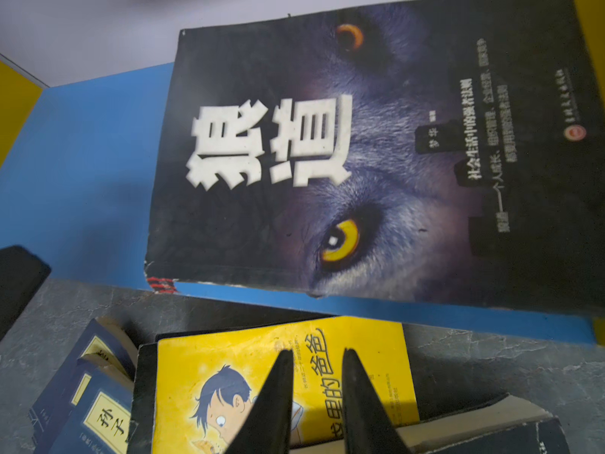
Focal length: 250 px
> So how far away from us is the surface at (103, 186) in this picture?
The surface at (103, 186) is at a depth of 8.9 in.
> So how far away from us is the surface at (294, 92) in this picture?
The surface at (294, 92) is at a depth of 5.2 in.
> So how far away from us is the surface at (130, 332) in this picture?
The surface at (130, 332) is at a depth of 13.7 in.
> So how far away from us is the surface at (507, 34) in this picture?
The surface at (507, 34) is at a depth of 4.3 in.
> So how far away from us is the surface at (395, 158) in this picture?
The surface at (395, 158) is at a depth of 4.4 in.
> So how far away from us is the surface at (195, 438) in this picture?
The surface at (195, 438) is at a depth of 8.3 in.
